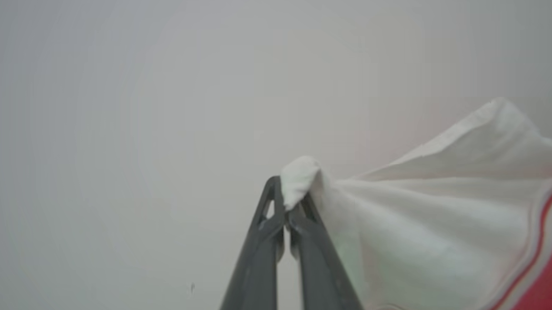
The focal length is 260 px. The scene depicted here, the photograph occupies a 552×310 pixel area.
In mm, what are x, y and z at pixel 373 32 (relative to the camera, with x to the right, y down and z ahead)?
(137, -173, 352)

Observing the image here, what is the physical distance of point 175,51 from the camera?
350mm

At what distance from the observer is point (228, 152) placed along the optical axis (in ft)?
1.20

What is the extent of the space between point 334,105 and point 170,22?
0.25 metres

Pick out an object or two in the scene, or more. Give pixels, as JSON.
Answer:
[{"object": "white sleeve", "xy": [424, 235]}]

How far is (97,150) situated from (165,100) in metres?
0.11

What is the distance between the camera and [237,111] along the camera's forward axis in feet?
1.18

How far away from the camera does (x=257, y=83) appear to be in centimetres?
35.6

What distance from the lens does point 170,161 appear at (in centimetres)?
36.3

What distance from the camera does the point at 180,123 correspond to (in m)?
0.36

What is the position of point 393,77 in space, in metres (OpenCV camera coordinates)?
(0.169, -0.112, 0.360)

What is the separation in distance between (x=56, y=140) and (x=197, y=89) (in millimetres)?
200

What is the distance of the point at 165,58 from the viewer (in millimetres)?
350

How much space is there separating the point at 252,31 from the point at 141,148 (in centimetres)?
22.1

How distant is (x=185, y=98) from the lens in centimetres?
35.8
